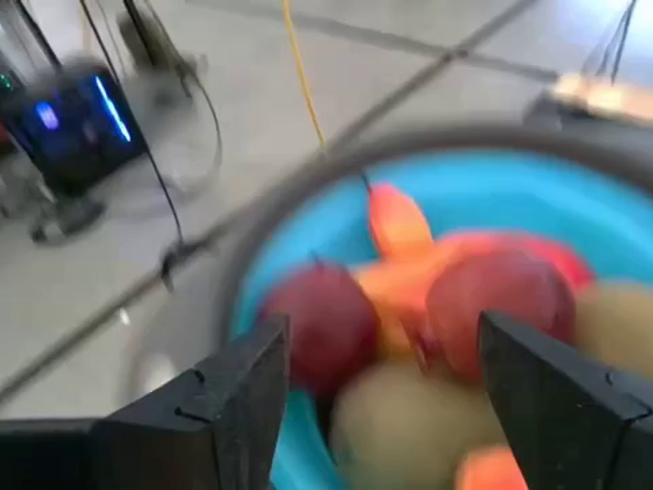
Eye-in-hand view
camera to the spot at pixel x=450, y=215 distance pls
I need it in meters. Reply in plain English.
The spot at pixel x=450, y=215 lies at roughly 0.22 m from the camera.
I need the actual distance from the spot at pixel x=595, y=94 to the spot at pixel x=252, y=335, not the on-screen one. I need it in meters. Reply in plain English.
The distance of the spot at pixel x=595, y=94 from the spot at pixel x=252, y=335 is about 0.69 m.
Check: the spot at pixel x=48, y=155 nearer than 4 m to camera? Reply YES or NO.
YES
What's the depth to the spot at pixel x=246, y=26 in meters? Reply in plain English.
The spot at pixel x=246, y=26 appears at a camera distance of 3.41 m.
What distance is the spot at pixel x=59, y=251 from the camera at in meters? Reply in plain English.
The spot at pixel x=59, y=251 is at a depth of 1.95 m.
